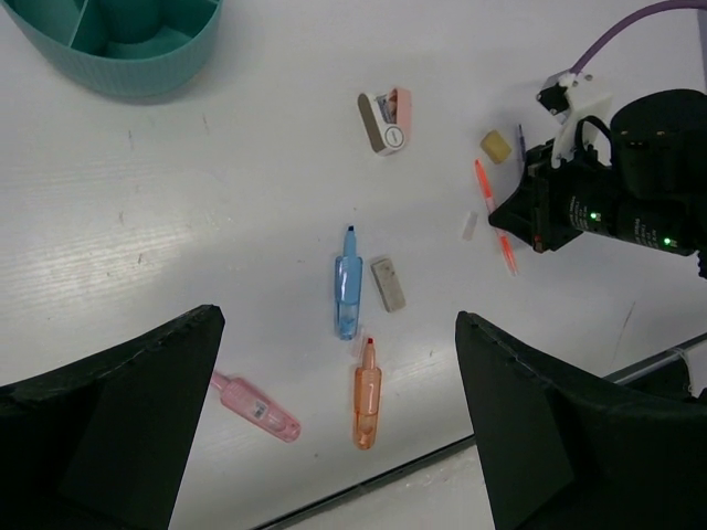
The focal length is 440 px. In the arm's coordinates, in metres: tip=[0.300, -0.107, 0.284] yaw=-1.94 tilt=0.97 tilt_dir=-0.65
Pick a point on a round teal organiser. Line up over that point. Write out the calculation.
Round teal organiser: pixel (126, 49)
Where the gripper would land: (238, 294)
Gap right in the picture ≈ -0.096 m
Gap up in the picture ≈ 0.196 m
Picture right, in the arm's axes = (cos(yaw), sin(yaw)) = (cos(-1.94), sin(-1.94)) = (-0.361, -0.933)
Picture up, in the arm's axes = (-sin(yaw), cos(yaw)) = (0.933, -0.361)
Move = gap right × picture right + gap up × picture up = -0.096 × (-0.361, -0.933) + 0.196 × (0.933, -0.361) = (0.218, 0.019) m
Goal = tip + move = (0.300, -0.107) + (0.218, 0.019) = (0.518, -0.088) m
Length of the move = √(0.218² + 0.019²) = 0.219 m
Lined up before the move (within 0.02 m)? 0.219 ≥ 0.02, so no
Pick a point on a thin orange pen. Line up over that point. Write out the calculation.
Thin orange pen: pixel (506, 248)
Where the gripper would land: (238, 294)
Gap right in the picture ≈ 0.308 m
Gap up in the picture ≈ 0.054 m
Picture right, in the arm's axes = (cos(yaw), sin(yaw)) = (cos(-1.94), sin(-1.94)) = (-0.361, -0.933)
Picture up, in the arm's axes = (-sin(yaw), cos(yaw)) = (0.933, -0.361)
Move = gap right × picture right + gap up × picture up = 0.308 × (-0.361, -0.933) + 0.054 × (0.933, -0.361) = (-0.061, -0.307) m
Goal = tip + move = (0.300, -0.107) + (-0.061, -0.307) = (0.239, -0.414) m
Length of the move = √((-0.061)² + (-0.307)²) = 0.313 m
Lined up before the move (within 0.02 m)? 0.313 ≥ 0.02, so no
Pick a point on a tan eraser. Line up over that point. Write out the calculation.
Tan eraser: pixel (494, 146)
Where the gripper would land: (238, 294)
Gap right in the picture ≈ 0.280 m
Gap up in the picture ≈ 0.169 m
Picture right, in the arm's axes = (cos(yaw), sin(yaw)) = (cos(-1.94), sin(-1.94)) = (-0.361, -0.933)
Picture up, in the arm's axes = (-sin(yaw), cos(yaw)) = (0.933, -0.361)
Move = gap right × picture right + gap up × picture up = 0.280 × (-0.361, -0.933) + 0.169 × (0.933, -0.361) = (0.057, -0.322) m
Goal = tip + move = (0.300, -0.107) + (0.057, -0.322) = (0.357, -0.429) m
Length of the move = √(0.057² + (-0.322)²) = 0.327 m
Lined up before the move (within 0.02 m)? 0.327 ≥ 0.02, so no
